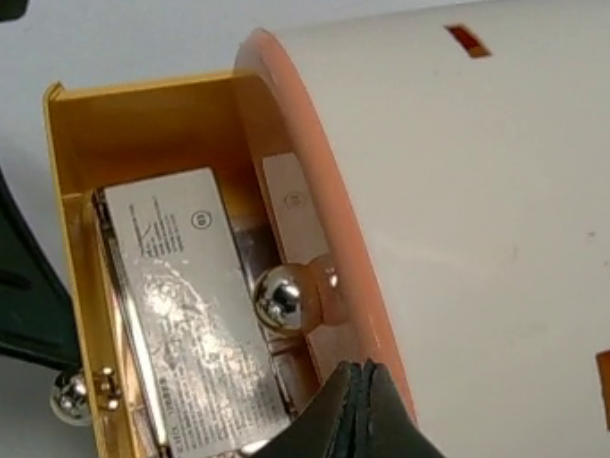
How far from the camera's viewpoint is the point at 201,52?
1.655 ft

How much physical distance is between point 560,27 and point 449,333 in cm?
10.8

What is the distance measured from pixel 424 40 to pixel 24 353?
19.0 centimetres

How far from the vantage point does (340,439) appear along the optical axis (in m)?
0.100

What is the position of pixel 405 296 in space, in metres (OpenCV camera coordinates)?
(0.026, 0.017, 0.177)

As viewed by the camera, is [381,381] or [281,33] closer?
[381,381]

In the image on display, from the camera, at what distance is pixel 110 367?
0.853 feet

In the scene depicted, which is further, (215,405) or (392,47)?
(215,405)

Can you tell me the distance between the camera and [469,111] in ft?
0.654

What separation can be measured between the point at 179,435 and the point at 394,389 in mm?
142

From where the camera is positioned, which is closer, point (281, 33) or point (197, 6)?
point (281, 33)

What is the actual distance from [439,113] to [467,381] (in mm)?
75

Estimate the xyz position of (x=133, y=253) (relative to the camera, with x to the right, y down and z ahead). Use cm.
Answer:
(-6.4, 1.0, 27.3)

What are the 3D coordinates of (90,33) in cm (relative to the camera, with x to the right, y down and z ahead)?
(-14.2, -13.0, 50.6)

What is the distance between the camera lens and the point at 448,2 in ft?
1.755

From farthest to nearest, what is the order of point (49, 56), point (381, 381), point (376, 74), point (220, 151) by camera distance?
point (49, 56) > point (220, 151) > point (376, 74) > point (381, 381)

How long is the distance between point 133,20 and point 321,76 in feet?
1.127

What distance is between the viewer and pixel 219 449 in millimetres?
246

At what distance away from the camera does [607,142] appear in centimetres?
19.8

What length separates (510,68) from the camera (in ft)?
0.682

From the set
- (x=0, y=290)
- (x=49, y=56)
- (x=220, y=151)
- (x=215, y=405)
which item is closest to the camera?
(x=215, y=405)

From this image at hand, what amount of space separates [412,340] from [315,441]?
0.263ft

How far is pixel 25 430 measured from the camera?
15.61 inches
